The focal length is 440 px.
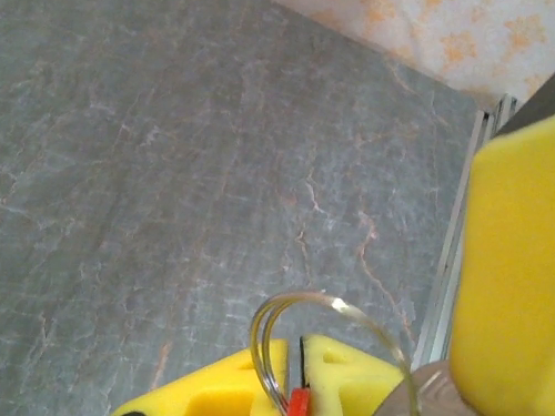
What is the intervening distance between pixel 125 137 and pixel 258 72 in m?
0.201

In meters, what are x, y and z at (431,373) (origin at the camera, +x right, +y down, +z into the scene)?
(0.025, 0.027, 0.071)

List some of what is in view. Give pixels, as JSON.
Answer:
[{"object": "wire keyring", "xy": [275, 312]}]

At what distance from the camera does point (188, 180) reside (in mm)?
444

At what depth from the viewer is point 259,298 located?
1.265 feet

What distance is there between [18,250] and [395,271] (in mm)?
339

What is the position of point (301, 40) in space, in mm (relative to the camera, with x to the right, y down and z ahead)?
(35, -247, 635)

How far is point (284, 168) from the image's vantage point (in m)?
0.481

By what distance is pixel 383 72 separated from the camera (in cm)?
63.3

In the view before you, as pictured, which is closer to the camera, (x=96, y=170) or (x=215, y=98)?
(x=96, y=170)

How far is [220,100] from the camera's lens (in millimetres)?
522

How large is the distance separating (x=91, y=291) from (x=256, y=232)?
0.153 m

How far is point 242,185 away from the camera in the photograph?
1.489 ft

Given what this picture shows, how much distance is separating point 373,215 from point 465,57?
0.367 metres

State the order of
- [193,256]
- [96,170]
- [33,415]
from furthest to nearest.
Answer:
[96,170] > [193,256] > [33,415]

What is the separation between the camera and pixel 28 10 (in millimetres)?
541

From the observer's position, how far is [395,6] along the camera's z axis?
25.95 inches

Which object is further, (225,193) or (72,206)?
(225,193)
